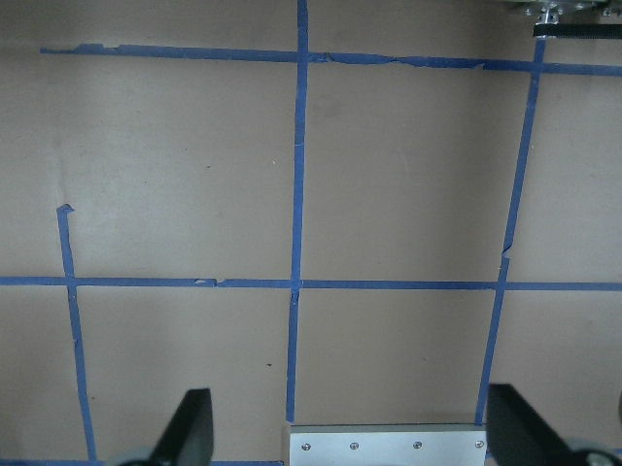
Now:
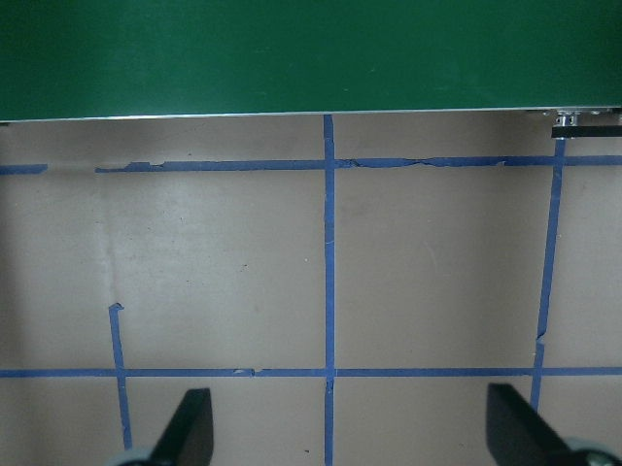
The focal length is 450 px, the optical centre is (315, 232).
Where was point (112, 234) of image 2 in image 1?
[60, 126]
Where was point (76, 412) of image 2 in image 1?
[21, 324]
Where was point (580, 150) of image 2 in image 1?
[558, 57]
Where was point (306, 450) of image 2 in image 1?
[268, 364]
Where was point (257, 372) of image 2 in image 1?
[219, 282]
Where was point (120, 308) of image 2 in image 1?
[70, 210]
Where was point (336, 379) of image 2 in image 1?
[302, 290]
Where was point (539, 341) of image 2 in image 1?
[505, 255]
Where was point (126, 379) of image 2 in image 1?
[77, 288]
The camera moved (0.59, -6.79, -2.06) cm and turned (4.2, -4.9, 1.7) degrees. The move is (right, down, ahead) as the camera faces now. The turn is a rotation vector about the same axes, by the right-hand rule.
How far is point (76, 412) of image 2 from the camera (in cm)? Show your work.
In image 1: (21, 324)
Lens distortion: small
Corrected for the turn = (21, 324) rotated by (-4.2, 4.9, -1.7) degrees = (72, 361)
Disparity in y = 361 - 412 = -51 px
Pixels from centre = 361 - 232 = 129 px
Depth = (focal length * move down - pixels from centre * move ahead) / disparity = (450 * (-6.79) - 129 * (-2.06)) / (-51) = (-3055.5 - (-265.74)) / (-51) = -2789.76 / (-51) = 54.7 cm
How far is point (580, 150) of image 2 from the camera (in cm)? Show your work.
In image 1: (558, 57)
Lens distortion: small
Corrected for the turn = (558, 57) rotated by (-4.2, 4.9, -1.7) degrees = (598, 78)
Disparity in y = 78 - 150 = -72 px
Pixels from centre = 78 - 232 = -154 px
Depth = (focal length * move down - pixels from centre * move ahead) / disparity = (450 * (-6.79) - (-154) * (-2.06)) / (-72) = (-3055.5 - 317.24) / (-72) = -3372.74 / (-72) = 46.8 cm
